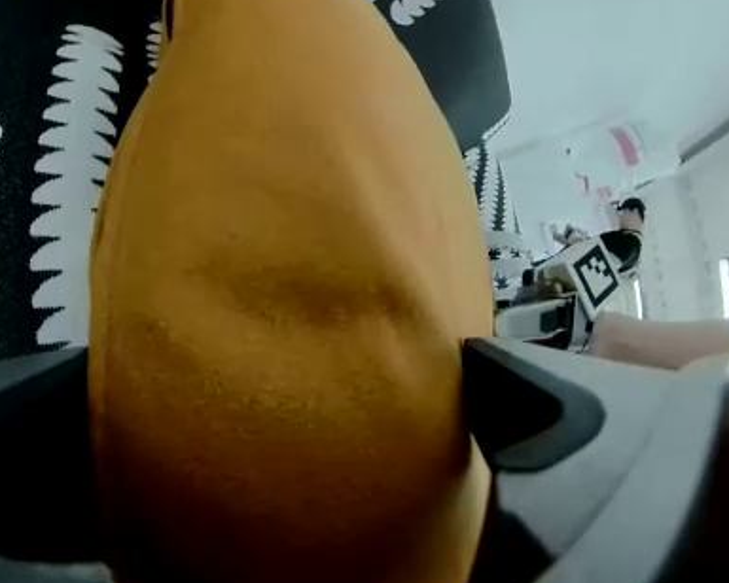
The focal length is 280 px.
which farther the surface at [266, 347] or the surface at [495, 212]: the surface at [495, 212]
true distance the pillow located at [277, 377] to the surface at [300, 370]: 6 mm
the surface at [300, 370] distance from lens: 77 mm
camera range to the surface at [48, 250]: 82 mm
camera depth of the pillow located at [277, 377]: 74 mm
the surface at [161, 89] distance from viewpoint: 63 mm
